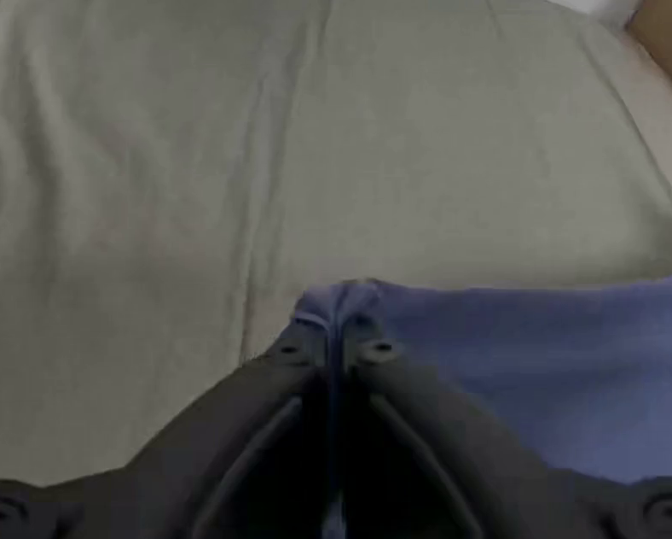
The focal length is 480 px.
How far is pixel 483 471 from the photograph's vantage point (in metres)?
0.068

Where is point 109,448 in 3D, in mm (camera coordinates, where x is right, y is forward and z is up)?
(-117, 238, -102)

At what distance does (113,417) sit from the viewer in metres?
0.247

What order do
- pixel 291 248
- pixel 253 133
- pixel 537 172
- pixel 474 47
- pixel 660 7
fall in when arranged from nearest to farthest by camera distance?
1. pixel 291 248
2. pixel 253 133
3. pixel 537 172
4. pixel 474 47
5. pixel 660 7

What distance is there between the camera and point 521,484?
65 millimetres

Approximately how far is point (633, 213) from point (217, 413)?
21.55 inches

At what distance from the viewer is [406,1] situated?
64.1 cm

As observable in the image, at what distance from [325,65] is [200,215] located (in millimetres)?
244

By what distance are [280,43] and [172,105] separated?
16.4cm

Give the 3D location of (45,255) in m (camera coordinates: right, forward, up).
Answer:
(-0.184, 0.279, -0.002)

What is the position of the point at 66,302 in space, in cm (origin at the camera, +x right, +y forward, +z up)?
(-16.1, 26.9, -2.9)

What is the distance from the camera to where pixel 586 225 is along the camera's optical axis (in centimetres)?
45.2

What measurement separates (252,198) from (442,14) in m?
0.490

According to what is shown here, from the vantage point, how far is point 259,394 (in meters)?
0.089

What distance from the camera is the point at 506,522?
0.058 meters

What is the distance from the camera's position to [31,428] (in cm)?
22.7

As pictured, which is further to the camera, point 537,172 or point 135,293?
point 537,172

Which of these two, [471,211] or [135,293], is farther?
[471,211]

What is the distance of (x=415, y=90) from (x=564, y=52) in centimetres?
40.5

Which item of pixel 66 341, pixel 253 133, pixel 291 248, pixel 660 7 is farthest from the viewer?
pixel 660 7

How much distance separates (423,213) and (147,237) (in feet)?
0.713

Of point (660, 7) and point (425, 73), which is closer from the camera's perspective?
point (425, 73)

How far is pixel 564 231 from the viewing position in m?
0.437
